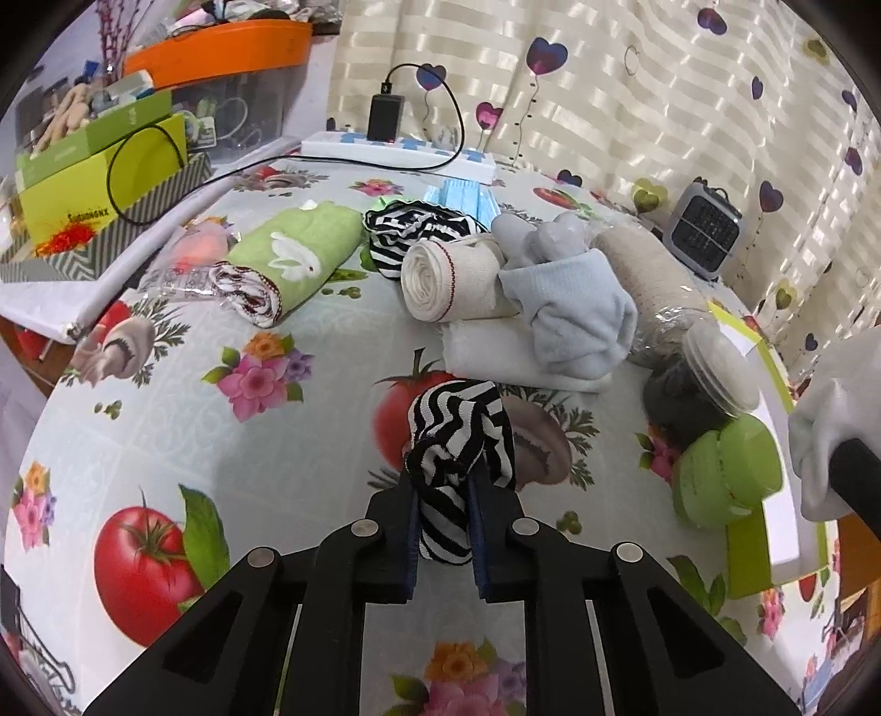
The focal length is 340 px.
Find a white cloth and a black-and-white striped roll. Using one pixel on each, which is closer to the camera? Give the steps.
White cloth: pixel (447, 279), depth ≈ 16.0 cm
Black-and-white striped roll: pixel (460, 423), depth ≈ 11.6 cm
Comparison: 11.6 < 16.0
Answer: black-and-white striped roll
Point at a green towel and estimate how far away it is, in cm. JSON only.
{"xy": [286, 259], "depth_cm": 17.0}
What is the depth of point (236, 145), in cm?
33.8
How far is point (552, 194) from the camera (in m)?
0.430
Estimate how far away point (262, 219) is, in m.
0.244
